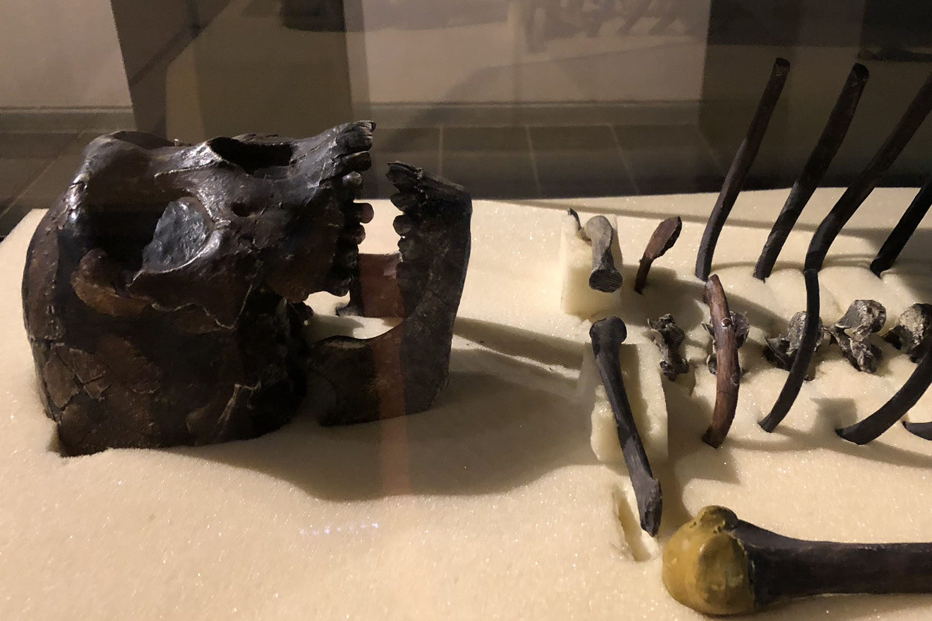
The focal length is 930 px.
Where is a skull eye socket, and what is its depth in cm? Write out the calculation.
Position in the image: (255, 157)
Edges: (207, 144), (288, 163)
Size in the image = √((288 − 207)² + (163 − 144)²) = 83 px
Actual size ≈ 3.8 cm
Depth = focal length × actual size ÷ size in the image = 930 × 3.8 ÷ 83 = 42.6 cm
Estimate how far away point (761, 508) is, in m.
0.419
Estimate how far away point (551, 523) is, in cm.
39.9
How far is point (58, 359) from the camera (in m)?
0.390
